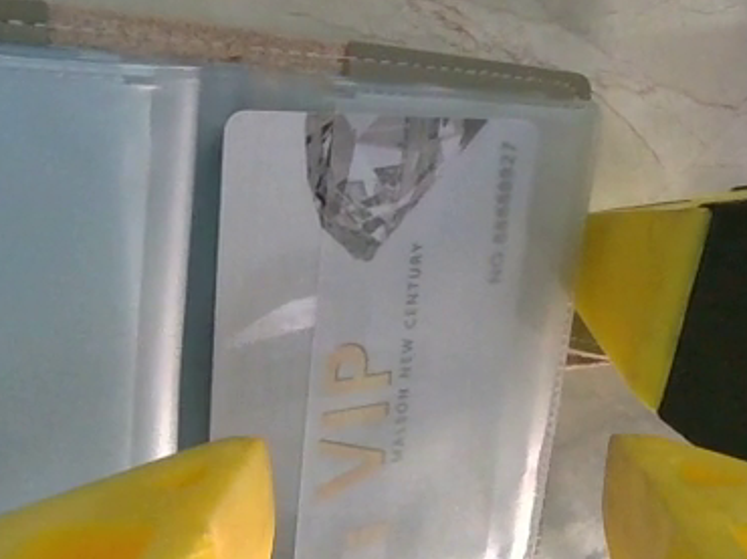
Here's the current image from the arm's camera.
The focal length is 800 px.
Operator: The white credit card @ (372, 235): how far above or below the gripper axis, as the wrist camera sees it in metres? Just the number. Count down as positive.
Robot: -0.010
Operator: Relative to the gripper, how far over to the left or right is the white credit card in metres? Just the number. Positive means right.
Robot: -0.010
Operator: how far is the white credit card in front of gripper along the direction its pointing
In metres, please. Just the number.
Robot: 0.039
